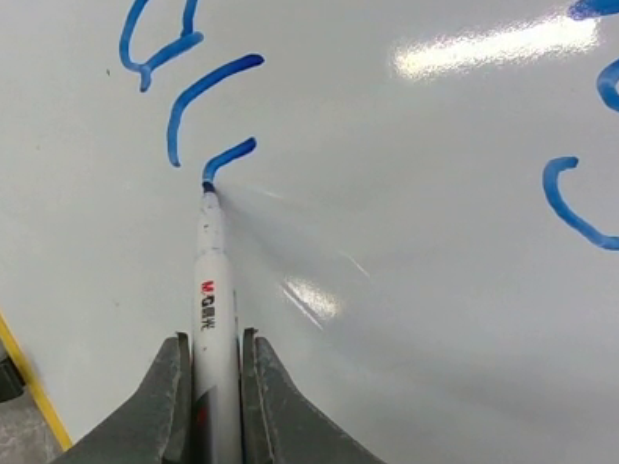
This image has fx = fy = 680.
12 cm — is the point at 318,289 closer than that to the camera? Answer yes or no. no
